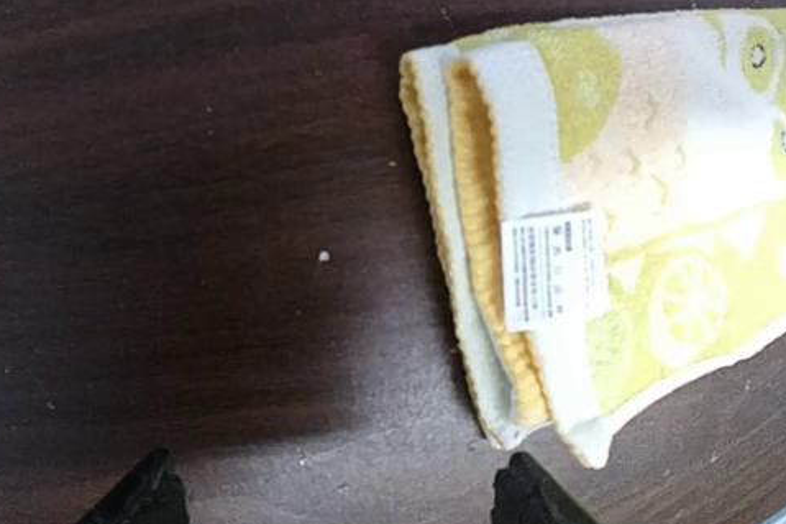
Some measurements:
Pretend the robot grabs the towel at (678, 138) and brings it to the barcode tag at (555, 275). Does the gripper carry it left or right in the frame?
left
In the frame, which way do you look from the towel at (678, 138) to find the barcode tag: down or up?
down
